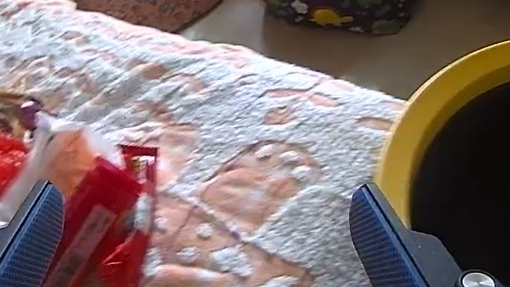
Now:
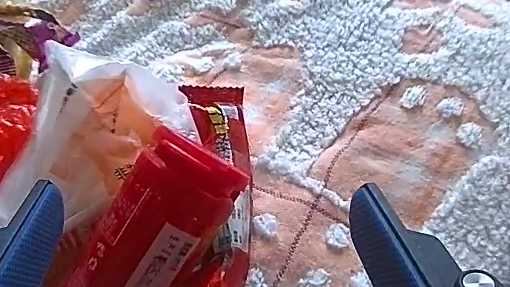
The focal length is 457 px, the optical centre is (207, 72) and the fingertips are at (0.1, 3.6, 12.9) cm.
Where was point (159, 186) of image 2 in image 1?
[95, 185]
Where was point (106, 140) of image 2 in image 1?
[68, 166]
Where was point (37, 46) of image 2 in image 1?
[29, 119]
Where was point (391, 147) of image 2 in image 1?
[245, 180]
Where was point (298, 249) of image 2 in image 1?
[178, 236]
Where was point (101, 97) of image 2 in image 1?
[67, 141]
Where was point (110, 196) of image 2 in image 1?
[69, 194]
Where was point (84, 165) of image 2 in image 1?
[56, 179]
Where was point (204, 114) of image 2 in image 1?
[131, 160]
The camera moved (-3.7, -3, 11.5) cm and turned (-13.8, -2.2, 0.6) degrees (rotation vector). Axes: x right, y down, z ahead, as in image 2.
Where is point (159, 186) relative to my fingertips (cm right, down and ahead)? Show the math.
Match in image 1: (95, 185)
Lens distortion: small
Corrected for the turn = (95, 185) rotated by (13.8, 2.2, -0.6) degrees = (117, 73)
Disparity in y = 73 - 186 = -113 px
Pixels from centre = 73 - 72 = 1 px
Depth = (focal length × move down - pixels from centre × move ahead) / disparity = (457 × (-3) - 1 × 11.5) / (-113) = (-1371 - 11.5) / (-113) = -1382.5 / (-113) = 12.2 cm
Right of the camera = (x - centre x) × depth / focal length = (159 - 207) × 12.2 / 457 = -1.3 cm
Down from the camera = (y - centre y) × depth / focal length = (186 - 72) × 12.2 / 457 = 3.0 cm
Offset = (right, down, depth) - fingertips = (-1.3, 3.0, 12.2) - (0.1, 3.6, 12.9) = (-1.4, -0.6, -0.7) cm
Would the fingertips close on that exact spot? yes
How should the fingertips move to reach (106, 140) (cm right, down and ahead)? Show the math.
Match in image 1: (68, 166)
Lens distortion: too large to triangulate
Depth ≈ 15.5 cm
Right of the camera = (x - centre x) × depth / focal length = (106 - 207) × 15.5 / 457 = -3.4 cm
Down from the camera = (y - centre y) × depth / focal length = (140 - 72) × 15.5 / 457 = 2.3 cm
Offset = (right, down, depth) - fingertips = (-3.4, 2.3, 15.5) - (0.1, 3.6, 12.9) = (-3.5, -1.3, 2.6) cm
Would the fingertips close on that exact spot? no
